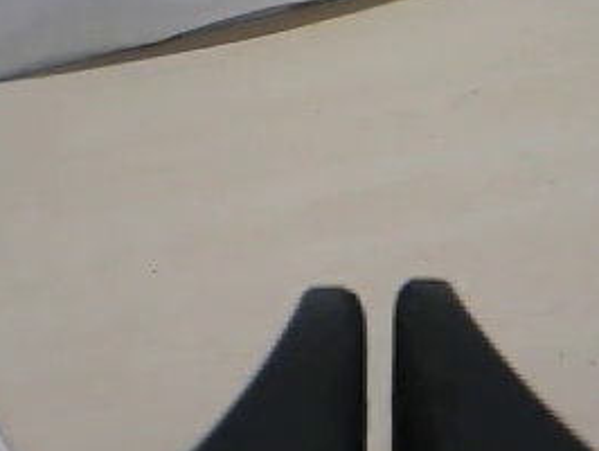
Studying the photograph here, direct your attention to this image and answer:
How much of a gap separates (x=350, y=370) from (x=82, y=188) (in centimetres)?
47.3

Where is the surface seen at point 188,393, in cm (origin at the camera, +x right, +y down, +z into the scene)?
(-4.0, 6.0, 41.4)

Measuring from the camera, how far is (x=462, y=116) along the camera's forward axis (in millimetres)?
531

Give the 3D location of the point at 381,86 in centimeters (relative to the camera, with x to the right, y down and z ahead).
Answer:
(4.3, -7.2, 57.1)

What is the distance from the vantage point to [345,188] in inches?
19.74

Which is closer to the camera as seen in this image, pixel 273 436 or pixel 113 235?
pixel 273 436

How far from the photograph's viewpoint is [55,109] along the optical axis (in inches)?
25.03

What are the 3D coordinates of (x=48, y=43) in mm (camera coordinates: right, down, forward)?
(-151, -109, 667)

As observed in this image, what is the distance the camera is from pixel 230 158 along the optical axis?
547mm

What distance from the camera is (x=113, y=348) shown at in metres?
0.447

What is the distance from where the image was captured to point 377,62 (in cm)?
59.6

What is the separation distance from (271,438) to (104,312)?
391 millimetres

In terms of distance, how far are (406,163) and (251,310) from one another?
4.35 inches

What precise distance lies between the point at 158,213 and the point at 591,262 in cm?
20.4

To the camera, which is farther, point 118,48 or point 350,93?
point 118,48

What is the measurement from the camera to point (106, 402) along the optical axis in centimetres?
42.1

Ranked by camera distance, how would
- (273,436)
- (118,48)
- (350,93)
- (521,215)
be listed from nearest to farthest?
(273,436) → (521,215) → (350,93) → (118,48)

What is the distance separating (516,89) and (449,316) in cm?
44.9

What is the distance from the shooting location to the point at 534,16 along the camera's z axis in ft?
1.955

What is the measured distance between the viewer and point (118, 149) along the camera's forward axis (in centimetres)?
57.9

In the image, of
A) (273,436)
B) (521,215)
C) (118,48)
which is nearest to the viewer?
(273,436)

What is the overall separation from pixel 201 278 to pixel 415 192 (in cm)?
10.0
